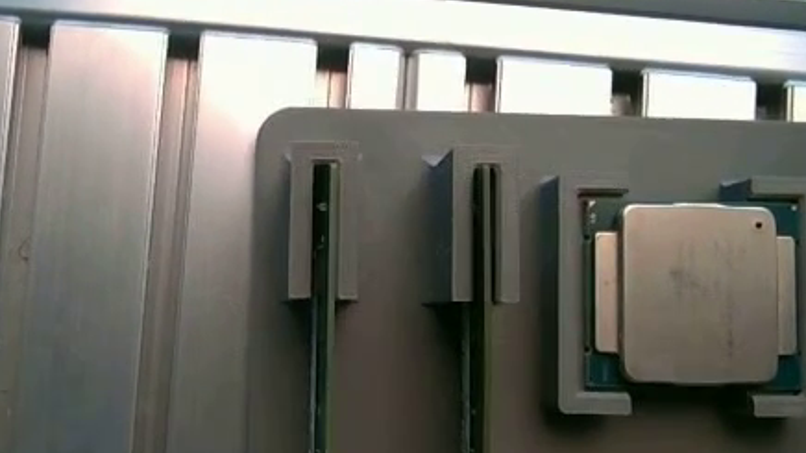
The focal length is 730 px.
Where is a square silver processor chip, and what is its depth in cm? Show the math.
Pixel: (699, 289)
Edge pixels: (699, 206), (699, 385)
Size in the image = 385 − 206 = 179 px
Physical size ≈ 4.2 cm
Depth = focal length × physical size / size in the image = 730 × 4.2 / 179 = 17.1 cm
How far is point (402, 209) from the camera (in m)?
0.186
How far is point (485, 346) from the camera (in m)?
0.165
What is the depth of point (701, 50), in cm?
19.8
